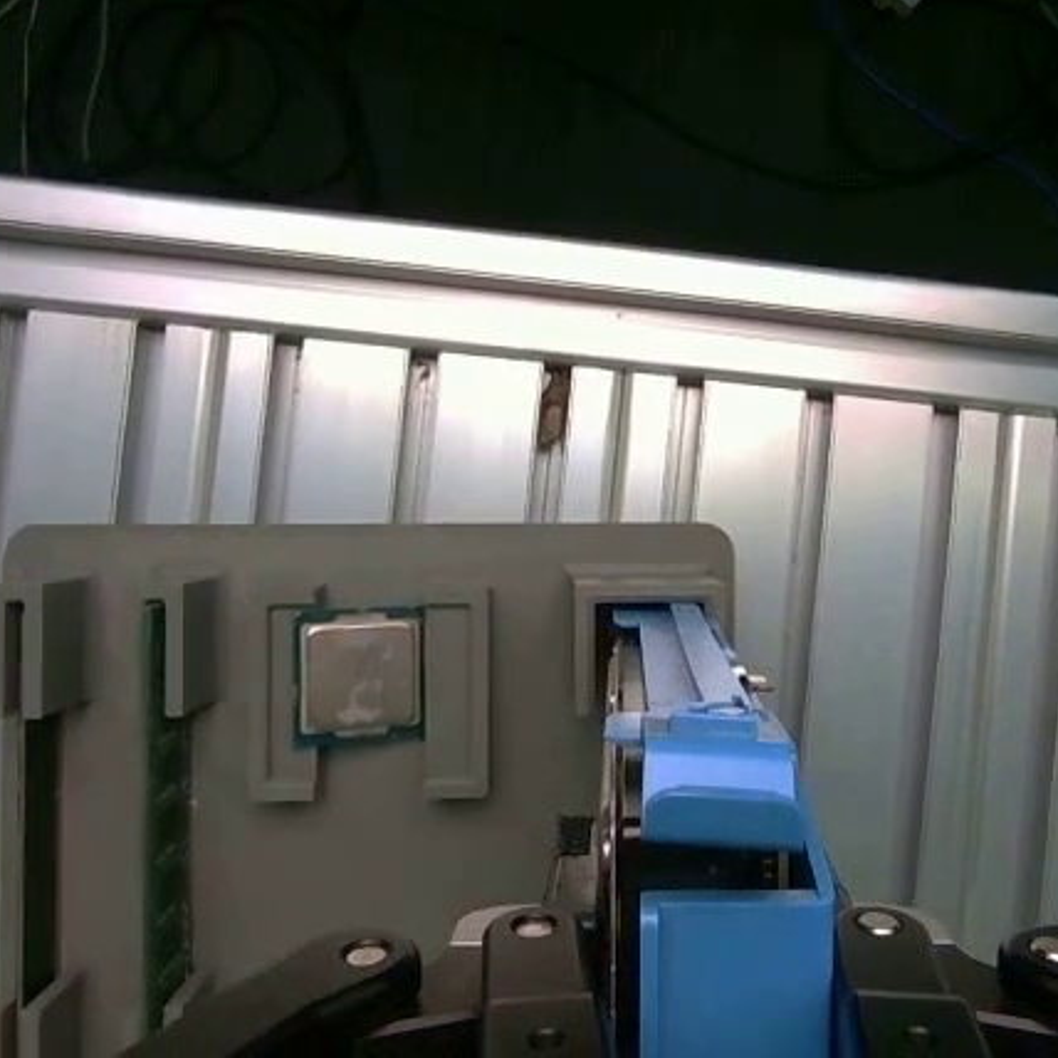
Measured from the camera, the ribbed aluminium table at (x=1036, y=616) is 0.301 metres away.
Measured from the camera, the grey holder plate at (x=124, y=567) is 0.272 metres away.
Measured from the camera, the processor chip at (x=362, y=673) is 0.269 metres away.
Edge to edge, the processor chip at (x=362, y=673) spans 0.032 metres.
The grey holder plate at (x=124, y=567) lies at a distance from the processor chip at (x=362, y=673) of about 0.074 metres.
